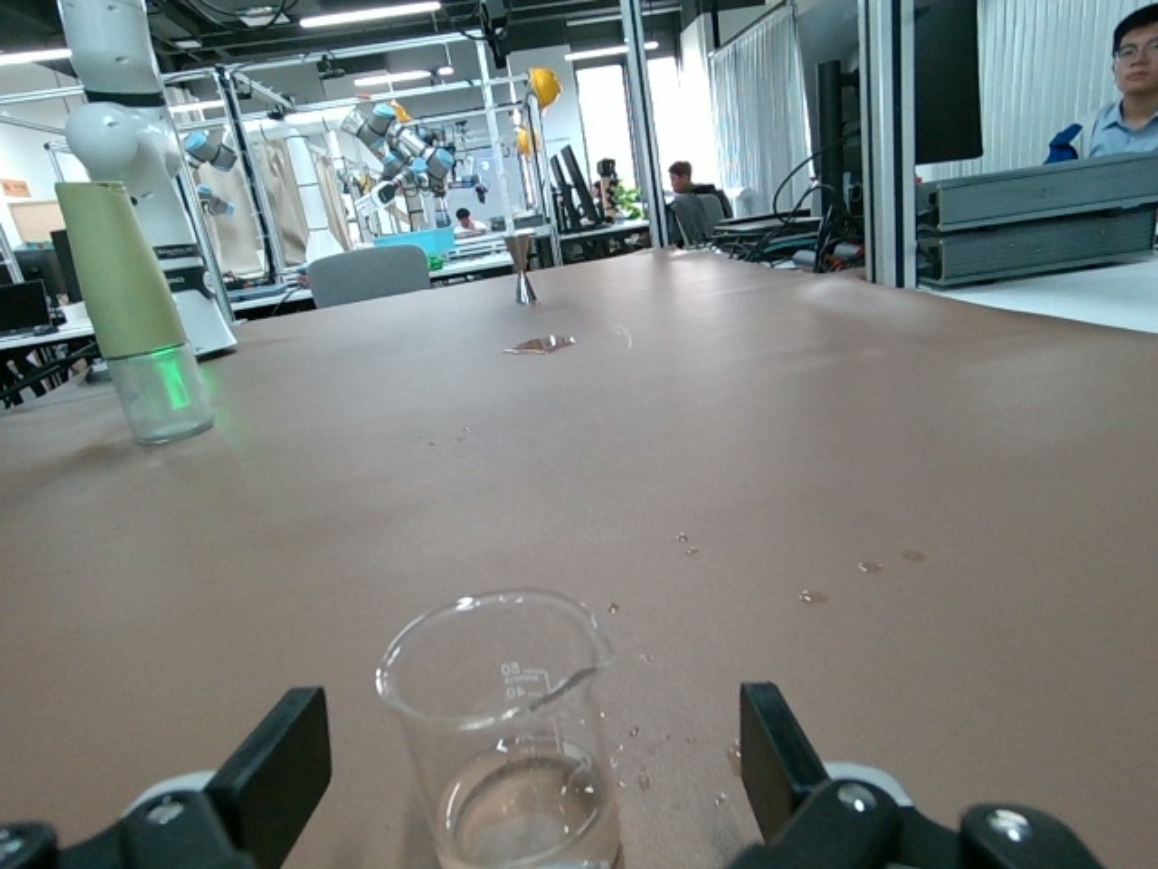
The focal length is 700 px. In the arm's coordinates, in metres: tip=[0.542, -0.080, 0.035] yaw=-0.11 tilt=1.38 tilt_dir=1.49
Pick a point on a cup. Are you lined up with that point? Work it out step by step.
Cup: at (489, 678)
Spot straight below the gripper: (564, 830)
Offset right in the picture ~ -0.026 m
Offset up in the picture ~ 0.063 m
Picture right, in the arm's axes = (cos(yaw), sin(yaw)) = (cos(-0.11), sin(-0.11)) = (0.994, -0.110)
Picture up, in the arm's axes = (-sin(yaw), cos(yaw)) = (0.110, 0.994)
Move = offset right * picture right + offset up * picture up = -0.026 * (0.994, -0.110) + 0.063 * (0.110, 0.994) = (-0.019, 0.065) m
New position = tip + move = (0.542, -0.080) + (-0.019, 0.065) = (0.523, -0.015) m
Distance to move = sqrt((-0.019)**2 + 0.065**2) = 0.068 m
Lined up (within 0.02 m)? 0.068 >= 0.02, so no
